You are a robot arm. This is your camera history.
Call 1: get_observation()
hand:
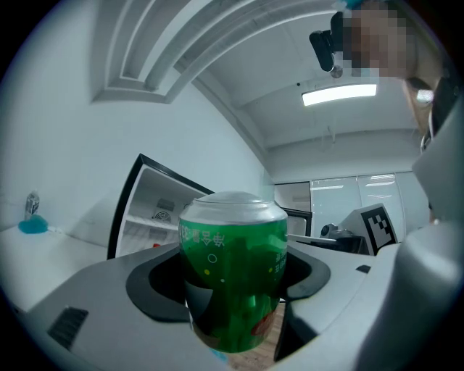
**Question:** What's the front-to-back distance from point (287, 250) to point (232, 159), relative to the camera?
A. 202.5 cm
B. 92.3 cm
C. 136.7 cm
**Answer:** C

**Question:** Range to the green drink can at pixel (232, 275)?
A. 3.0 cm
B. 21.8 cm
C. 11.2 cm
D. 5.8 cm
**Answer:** D

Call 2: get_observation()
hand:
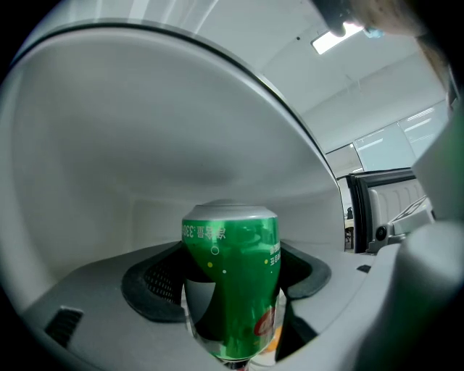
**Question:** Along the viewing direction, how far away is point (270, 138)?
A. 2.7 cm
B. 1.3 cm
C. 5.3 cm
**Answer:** C

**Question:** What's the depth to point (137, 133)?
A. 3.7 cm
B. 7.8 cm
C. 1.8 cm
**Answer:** A

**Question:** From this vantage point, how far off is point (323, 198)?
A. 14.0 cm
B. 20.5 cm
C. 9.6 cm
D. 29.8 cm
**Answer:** B

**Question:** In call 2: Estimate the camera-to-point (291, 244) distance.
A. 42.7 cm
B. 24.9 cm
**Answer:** B

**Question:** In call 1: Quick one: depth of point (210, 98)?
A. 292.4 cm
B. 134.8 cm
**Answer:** B

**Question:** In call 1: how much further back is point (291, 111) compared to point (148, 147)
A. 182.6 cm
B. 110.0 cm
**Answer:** B

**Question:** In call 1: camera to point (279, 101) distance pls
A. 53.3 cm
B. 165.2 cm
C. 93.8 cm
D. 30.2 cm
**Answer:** B

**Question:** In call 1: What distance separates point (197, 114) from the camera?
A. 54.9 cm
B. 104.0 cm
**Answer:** B

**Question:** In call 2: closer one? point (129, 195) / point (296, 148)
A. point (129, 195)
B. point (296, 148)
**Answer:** B

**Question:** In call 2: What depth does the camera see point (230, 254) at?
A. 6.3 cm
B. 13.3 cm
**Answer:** A

